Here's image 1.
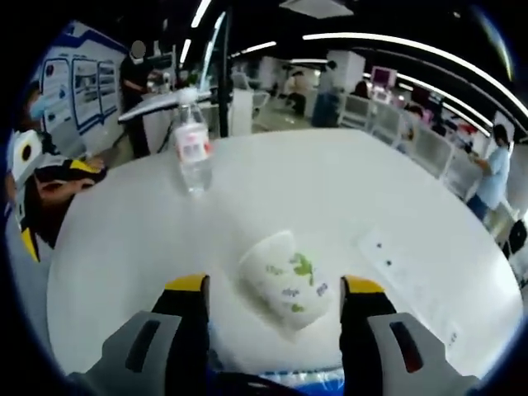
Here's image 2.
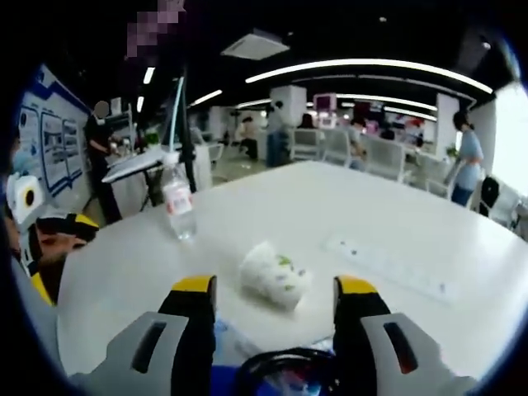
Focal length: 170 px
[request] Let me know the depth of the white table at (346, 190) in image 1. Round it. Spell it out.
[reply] Thirty-four centimetres.
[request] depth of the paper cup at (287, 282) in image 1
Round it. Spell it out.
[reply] Thirteen centimetres.
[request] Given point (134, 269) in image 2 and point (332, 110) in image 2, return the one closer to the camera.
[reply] Point (134, 269) in image 2.
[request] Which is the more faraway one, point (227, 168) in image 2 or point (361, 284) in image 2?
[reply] Point (227, 168) in image 2.
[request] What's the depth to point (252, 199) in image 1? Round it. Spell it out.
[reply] Twenty-nine centimetres.
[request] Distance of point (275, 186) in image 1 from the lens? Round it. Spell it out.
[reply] Thirty-two centimetres.
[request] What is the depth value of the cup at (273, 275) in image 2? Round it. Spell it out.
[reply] Nineteen centimetres.
